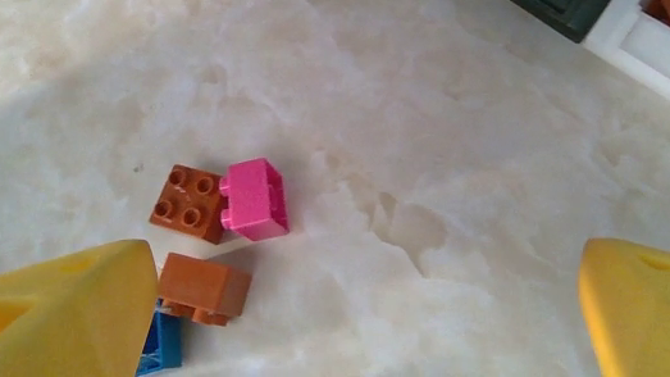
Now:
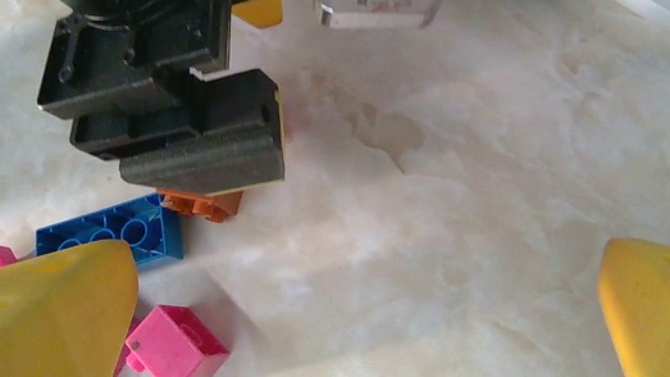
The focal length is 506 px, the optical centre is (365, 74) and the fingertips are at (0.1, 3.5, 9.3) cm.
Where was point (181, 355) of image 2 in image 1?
out of view
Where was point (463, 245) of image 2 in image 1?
[488, 366]
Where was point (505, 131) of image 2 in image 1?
[536, 231]
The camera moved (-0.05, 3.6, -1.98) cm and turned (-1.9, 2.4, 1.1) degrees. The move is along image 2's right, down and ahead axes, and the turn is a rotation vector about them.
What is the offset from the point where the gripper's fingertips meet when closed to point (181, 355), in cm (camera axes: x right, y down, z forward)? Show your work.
Match in image 1: out of view, so can't triangulate
Estimated depth: about 20.6 cm
Right of the camera: about -7.6 cm
Down from the camera: about 11.6 cm
From the fingertips = (right, down, depth) - fingertips = (-7.6, 11.6, 20.6) - (0.1, 3.5, 9.3) = (-7.7, 8.1, 11.3) cm
Is that point where the fingertips would close? no
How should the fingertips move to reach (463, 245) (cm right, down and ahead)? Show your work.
Match in image 1: (488, 366)
Lens distortion: small
With the camera's turn undone = (488, 366) rotated by (1.9, -2.4, -1.1) degrees = (469, 339)
Disparity in y = 339 - 245 = 94 px
Pixels from centre = 339 - 74 = 265 px
Depth = (focal length * move down - pixels from centre * move ahead) / disparity = (506 * 3.6 - 265 * (-1.98)) / 94 = (1821.6 - (-524.7)) / 94 = 2346.3 / 94 = 25.0 cm
Right of the camera = (x - centre x) * depth / focal length = (463 - 365) * 25.0 / 506 = 4.8 cm
Down from the camera = (y - centre y) * depth / focal length = (245 - 74) * 25.0 / 506 = 8.4 cm
From the fingertips = (right, down, depth) - fingertips = (4.8, 8.4, 25.0) - (0.1, 3.5, 9.3) = (4.7, 4.9, 15.7) cm
Is that point where the fingertips would close? no
